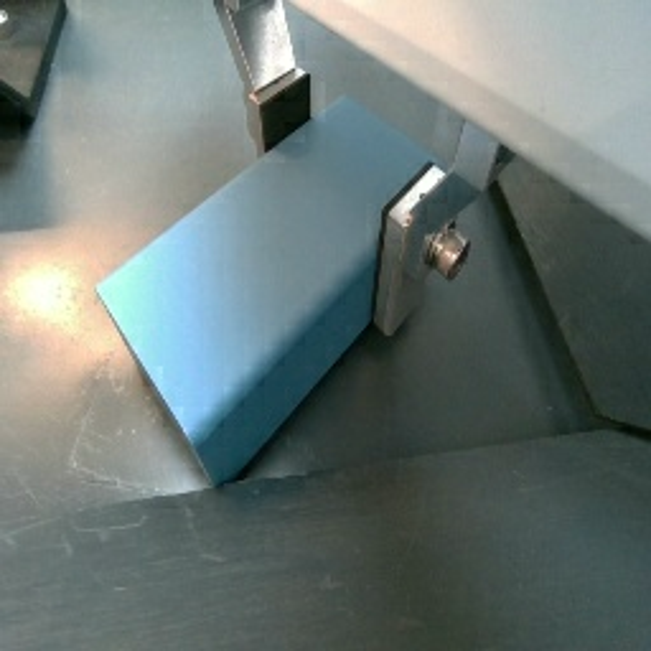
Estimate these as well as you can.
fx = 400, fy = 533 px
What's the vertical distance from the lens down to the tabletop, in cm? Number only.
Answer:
12.0
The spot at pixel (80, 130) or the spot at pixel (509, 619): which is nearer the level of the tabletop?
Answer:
spot at pixel (80, 130)
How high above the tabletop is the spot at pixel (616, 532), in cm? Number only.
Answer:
3.6
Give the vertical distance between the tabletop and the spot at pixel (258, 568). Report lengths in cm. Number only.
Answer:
3.1
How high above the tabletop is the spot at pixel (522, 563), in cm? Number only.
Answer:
3.8
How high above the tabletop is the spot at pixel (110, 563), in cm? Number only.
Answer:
2.5
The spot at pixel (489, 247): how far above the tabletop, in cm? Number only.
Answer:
0.0
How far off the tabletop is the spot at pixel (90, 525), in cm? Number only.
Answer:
1.6
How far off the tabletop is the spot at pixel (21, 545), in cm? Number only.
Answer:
1.8
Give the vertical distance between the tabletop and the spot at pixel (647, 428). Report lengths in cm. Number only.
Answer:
1.7
